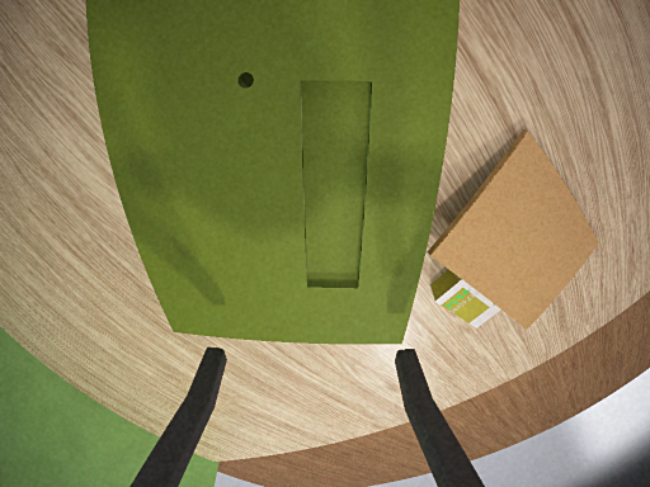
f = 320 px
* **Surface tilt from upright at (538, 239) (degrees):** 79 deg
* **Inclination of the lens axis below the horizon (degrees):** 55 deg
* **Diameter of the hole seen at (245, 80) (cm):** 0.6 cm
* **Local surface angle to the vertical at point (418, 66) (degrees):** 90 deg
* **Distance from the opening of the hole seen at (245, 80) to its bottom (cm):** 0.6 cm
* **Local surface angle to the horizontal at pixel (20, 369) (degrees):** 90 deg
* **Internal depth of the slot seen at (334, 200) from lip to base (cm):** 0.4 cm
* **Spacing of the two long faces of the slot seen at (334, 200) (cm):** 2.5 cm
